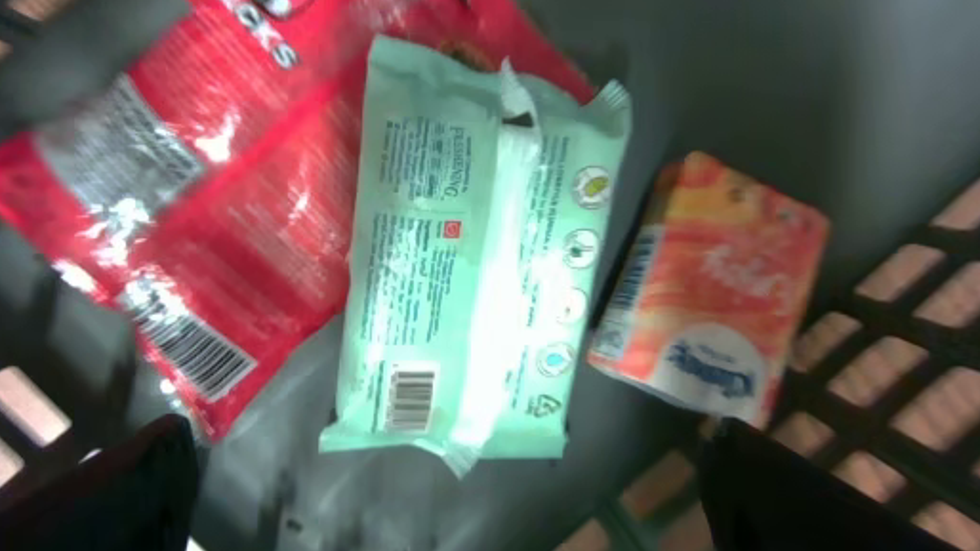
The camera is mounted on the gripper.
How far is the packet at (704, 309) displaced sideways from the gripper fingers (cm)? A rough figure will do.
8 cm to the right
Give the depth of the packet at (704, 309) relative to the camera. Measure in cm. A rough figure will do.
19 cm
